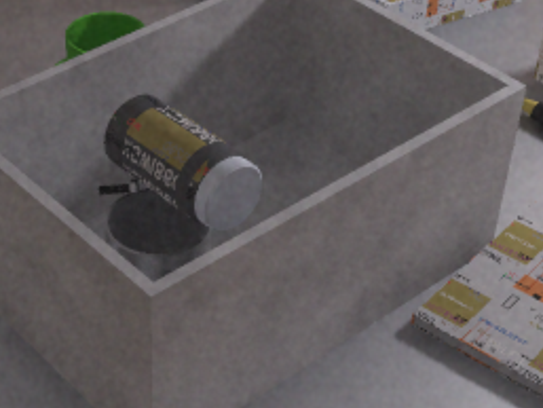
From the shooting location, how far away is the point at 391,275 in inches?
42.05

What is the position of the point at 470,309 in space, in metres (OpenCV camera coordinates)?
(0.161, 0.086, 1.089)

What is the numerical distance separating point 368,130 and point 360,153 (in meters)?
0.031

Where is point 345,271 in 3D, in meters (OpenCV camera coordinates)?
(0.056, 0.052, 1.013)

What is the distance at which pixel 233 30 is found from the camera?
1.174m

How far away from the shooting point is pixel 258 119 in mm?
1267

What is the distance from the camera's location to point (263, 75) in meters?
1.237

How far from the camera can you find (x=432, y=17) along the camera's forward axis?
1.437m

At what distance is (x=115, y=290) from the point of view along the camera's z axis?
0.889 metres

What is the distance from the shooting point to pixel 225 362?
95.8 centimetres

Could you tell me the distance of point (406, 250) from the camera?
106.3 cm

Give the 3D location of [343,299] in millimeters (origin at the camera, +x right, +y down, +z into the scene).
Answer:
(56, 74, 1032)

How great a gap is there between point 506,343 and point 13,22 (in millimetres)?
665

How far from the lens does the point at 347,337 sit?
1069 mm
